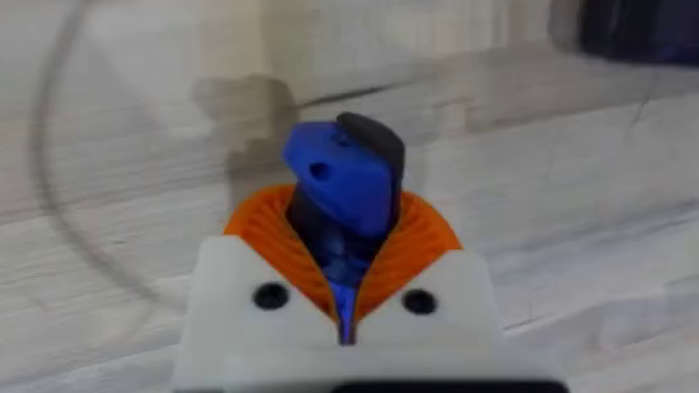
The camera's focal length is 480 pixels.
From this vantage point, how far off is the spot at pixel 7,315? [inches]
9.4 inches

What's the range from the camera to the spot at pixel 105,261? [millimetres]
243 millimetres

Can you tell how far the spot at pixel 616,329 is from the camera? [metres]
0.367 metres

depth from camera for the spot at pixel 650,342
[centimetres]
38.2 centimetres

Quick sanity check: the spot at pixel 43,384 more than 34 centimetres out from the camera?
No

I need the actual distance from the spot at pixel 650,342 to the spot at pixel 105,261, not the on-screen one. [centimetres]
39.1 centimetres

